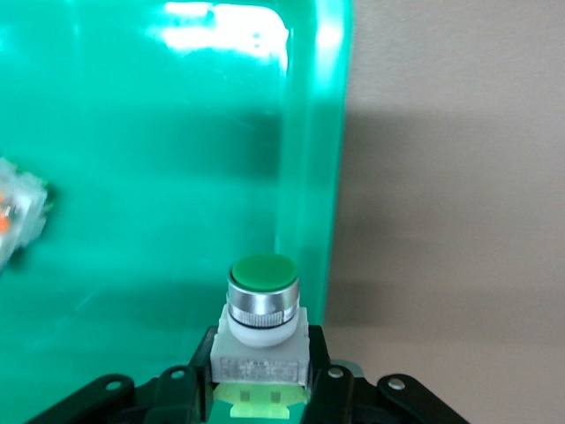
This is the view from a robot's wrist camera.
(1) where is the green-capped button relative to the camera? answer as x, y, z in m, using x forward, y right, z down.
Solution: 0.130, -0.008, 0.021
